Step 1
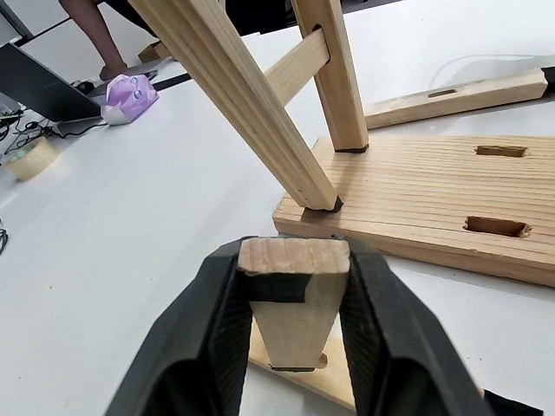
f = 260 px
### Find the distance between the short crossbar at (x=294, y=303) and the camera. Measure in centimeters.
8.0 cm

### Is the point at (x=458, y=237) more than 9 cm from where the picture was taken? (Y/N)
Y

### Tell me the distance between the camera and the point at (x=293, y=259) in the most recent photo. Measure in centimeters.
7.3 cm

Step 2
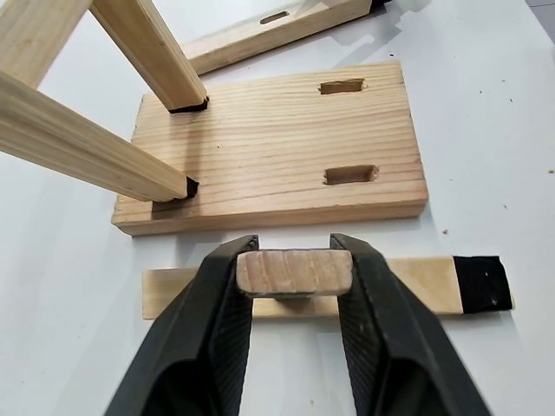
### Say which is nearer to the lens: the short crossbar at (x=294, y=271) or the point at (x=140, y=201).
the short crossbar at (x=294, y=271)

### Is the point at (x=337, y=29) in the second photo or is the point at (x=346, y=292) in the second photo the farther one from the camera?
the point at (x=337, y=29) in the second photo

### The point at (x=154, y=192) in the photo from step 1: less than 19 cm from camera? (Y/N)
N

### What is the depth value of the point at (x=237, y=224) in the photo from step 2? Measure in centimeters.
19.1 cm

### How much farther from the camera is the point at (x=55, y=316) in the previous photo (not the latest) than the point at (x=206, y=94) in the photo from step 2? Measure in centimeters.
7.4 cm

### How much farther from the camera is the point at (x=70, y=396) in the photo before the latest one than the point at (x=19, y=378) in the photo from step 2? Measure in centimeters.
5.1 cm

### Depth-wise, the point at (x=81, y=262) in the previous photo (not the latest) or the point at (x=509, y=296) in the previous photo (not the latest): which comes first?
the point at (x=509, y=296) in the previous photo (not the latest)

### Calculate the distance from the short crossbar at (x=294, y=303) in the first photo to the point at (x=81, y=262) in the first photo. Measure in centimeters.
39.1 cm

